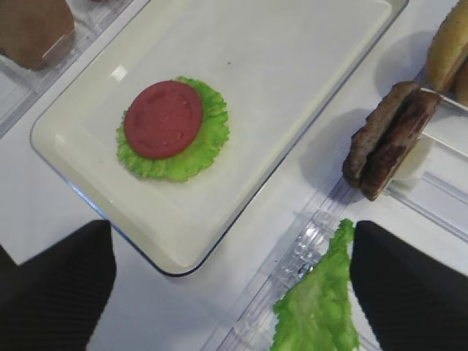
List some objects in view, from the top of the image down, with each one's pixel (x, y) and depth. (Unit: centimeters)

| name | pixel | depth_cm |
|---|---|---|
| bread bun | [36, 34] | 40.6 |
| bread bun | [447, 52] | 26.5 |
| white tray | [276, 63] | 38.4 |
| clear plastic container | [20, 88] | 44.8 |
| red tomato slice | [163, 121] | 35.2 |
| green lettuce leaf | [213, 133] | 34.6 |
| clear plastic container | [431, 213] | 30.2 |
| green lettuce leaf | [315, 314] | 22.8 |

